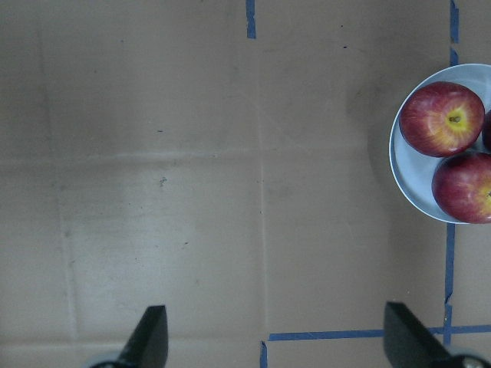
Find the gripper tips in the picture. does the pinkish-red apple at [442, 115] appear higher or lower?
higher
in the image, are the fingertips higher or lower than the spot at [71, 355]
higher
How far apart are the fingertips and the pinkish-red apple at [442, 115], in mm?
about 294 mm
